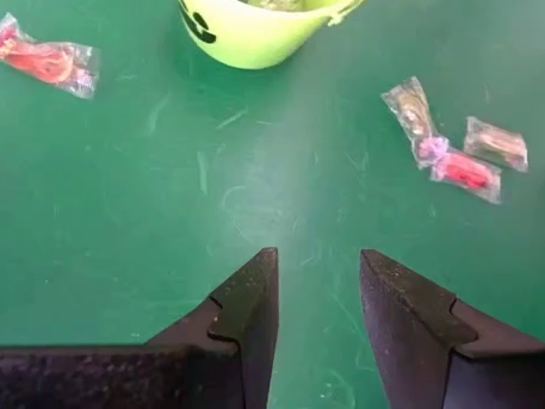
Question: In this image, how far are the gripper's fingertips from the green bucket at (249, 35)? Round it.
Answer: Right now, the green bucket is 19 centimeters from the gripper tips.

